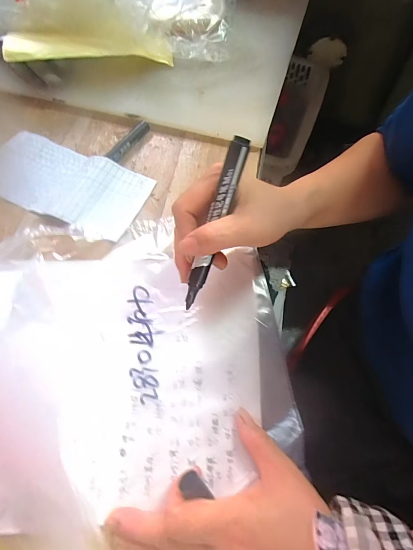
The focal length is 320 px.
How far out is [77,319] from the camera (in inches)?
12.45

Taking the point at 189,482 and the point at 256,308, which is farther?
the point at 256,308

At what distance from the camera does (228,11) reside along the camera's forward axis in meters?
0.419

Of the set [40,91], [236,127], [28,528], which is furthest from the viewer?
[40,91]

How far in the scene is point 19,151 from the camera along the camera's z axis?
0.412m

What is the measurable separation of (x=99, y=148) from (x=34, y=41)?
14.9 cm

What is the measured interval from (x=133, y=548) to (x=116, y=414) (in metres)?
0.087

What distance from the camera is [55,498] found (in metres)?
0.277

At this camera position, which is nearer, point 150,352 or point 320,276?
point 150,352

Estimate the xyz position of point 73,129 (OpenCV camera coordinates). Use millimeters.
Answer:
(-170, -194, 430)

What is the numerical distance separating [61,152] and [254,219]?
0.979 feet

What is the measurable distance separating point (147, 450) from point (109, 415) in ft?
0.137

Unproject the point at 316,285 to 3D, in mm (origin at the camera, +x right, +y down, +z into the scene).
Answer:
(393, 32, 1093)

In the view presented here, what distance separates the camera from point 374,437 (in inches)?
16.88

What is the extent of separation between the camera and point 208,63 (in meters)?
0.421

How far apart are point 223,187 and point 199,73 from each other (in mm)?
293

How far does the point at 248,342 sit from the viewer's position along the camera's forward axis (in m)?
0.301

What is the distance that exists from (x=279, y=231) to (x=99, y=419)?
0.211m

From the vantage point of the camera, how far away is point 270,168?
2.360 ft

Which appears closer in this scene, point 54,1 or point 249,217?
point 249,217

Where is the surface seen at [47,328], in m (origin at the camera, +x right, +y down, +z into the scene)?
(-0.134, 0.043, 0.312)

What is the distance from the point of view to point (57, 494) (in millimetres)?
278

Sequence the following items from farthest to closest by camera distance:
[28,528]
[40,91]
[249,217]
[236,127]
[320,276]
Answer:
[320,276] > [40,91] > [236,127] > [28,528] > [249,217]
